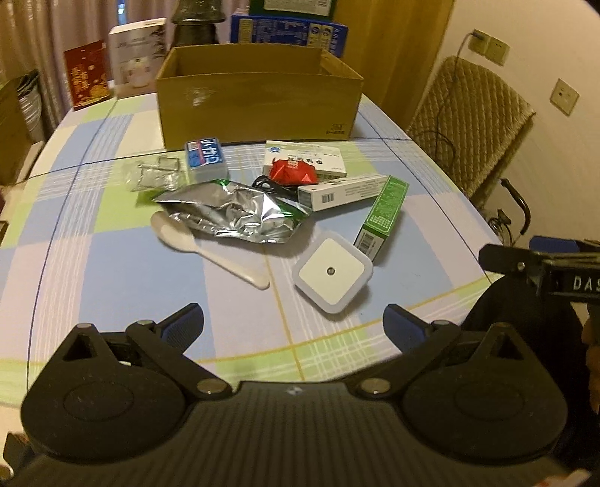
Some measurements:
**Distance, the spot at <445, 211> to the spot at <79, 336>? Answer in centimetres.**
47.8

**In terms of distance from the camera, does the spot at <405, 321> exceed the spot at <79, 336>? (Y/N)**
Y

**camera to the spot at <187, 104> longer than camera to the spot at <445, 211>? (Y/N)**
N

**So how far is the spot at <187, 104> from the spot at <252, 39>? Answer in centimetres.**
30.4

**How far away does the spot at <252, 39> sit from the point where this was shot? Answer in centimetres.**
51.5

